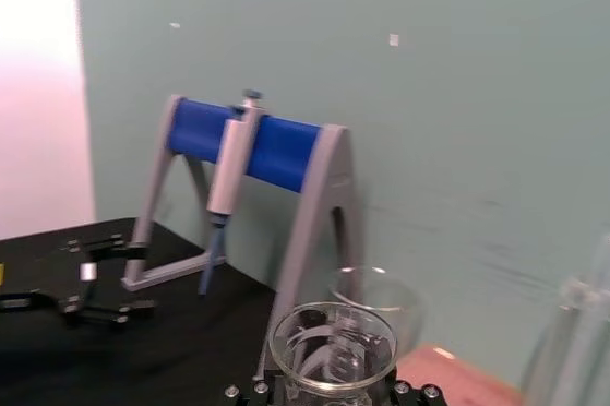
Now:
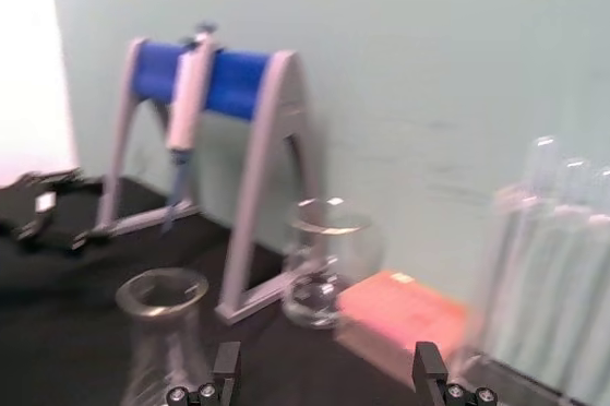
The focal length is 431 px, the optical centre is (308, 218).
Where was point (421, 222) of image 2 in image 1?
[467, 297]
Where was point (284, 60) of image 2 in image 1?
[335, 135]
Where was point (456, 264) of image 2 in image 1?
[505, 343]
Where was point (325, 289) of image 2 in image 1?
hidden
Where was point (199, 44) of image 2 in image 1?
[245, 110]
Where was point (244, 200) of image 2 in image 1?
[289, 272]
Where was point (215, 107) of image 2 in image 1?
[258, 173]
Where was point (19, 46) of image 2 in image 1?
[46, 88]
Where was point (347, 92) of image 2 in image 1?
[391, 161]
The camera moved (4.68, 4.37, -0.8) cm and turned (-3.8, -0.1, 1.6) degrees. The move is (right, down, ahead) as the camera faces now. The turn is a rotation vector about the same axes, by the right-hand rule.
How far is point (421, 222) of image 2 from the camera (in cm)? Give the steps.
In image 1: (467, 297)
Lens distortion: small
Without the rotation = (467, 297) rotated by (3.8, 0.1, -1.6) degrees = (468, 263)
Disparity in x = 468 - 421 = 47 px
Pixels from centre = 468 - 308 = 160 px
Depth = (focal length * move right - pixels from centre * move ahead) / disparity = (431 * 4.68 - 160 * (-0.8)) / 47 = (2017.08 - (-128)) / 47 = 2145.08 / 47 = 45.6 cm
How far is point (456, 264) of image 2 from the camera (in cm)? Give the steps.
In image 1: (505, 343)
Lens distortion: small
Without the rotation = (505, 343) rotated by (3.8, 0.1, -1.6) degrees = (506, 307)
Disparity in x = 506 - 456 = 50 px
Pixels from centre = 506 - 308 = 198 px
Depth = (focal length * move right - pixels from centre * move ahead) / disparity = (431 * 4.68 - 198 * (-0.8)) / 50 = (2017.08 - (-158.4)) / 50 = 2175.48 / 50 = 43.5 cm
